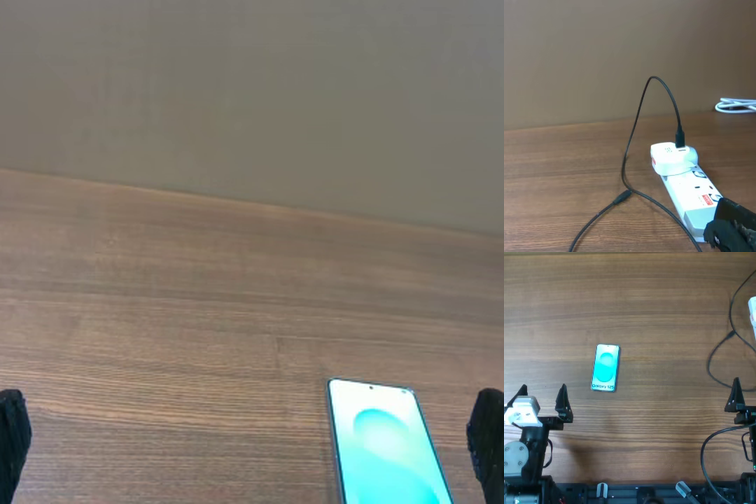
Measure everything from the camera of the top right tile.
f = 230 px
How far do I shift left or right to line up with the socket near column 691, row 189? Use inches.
right: 4.8

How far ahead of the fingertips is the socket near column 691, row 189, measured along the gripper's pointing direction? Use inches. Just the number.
7.4

